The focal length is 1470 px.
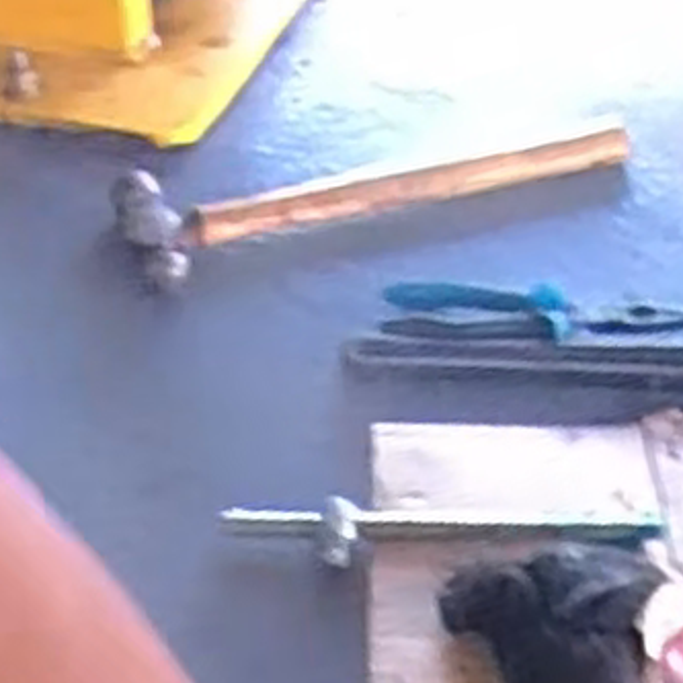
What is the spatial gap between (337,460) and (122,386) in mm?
155

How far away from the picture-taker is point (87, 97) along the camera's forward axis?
122.8cm

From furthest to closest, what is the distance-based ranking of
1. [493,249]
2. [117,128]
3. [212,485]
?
1. [117,128]
2. [493,249]
3. [212,485]

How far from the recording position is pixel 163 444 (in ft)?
3.00

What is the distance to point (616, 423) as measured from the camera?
3.045 feet

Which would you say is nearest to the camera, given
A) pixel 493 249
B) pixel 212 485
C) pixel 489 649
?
pixel 489 649

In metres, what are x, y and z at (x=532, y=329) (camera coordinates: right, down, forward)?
(0.124, -0.009, 0.961)

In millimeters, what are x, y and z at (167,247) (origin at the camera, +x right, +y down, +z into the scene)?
(-125, -68, 1048)

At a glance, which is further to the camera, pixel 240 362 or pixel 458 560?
pixel 240 362

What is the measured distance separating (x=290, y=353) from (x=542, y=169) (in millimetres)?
284

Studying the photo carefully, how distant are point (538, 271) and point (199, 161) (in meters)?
0.31

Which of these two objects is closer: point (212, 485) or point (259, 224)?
point (212, 485)

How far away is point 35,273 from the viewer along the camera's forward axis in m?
1.06

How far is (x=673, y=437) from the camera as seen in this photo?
90.7 cm

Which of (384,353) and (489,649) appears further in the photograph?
(384,353)

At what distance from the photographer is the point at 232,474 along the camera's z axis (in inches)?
34.76

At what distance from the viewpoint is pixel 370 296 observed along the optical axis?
1.02 metres

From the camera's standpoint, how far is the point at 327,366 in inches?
37.92

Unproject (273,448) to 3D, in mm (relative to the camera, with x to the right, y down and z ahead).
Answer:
(-41, 64, 898)

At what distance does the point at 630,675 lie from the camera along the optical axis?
2.390ft

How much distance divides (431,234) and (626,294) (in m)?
0.17

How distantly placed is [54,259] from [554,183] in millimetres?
382

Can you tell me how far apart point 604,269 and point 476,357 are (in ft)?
0.43
